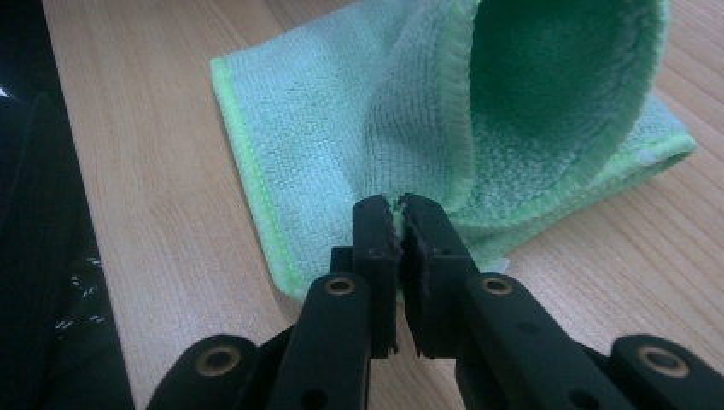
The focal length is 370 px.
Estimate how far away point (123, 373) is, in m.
0.129
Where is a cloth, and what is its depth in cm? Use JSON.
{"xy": [542, 99], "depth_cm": 10.2}
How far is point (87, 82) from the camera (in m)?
0.182
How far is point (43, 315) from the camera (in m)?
0.139
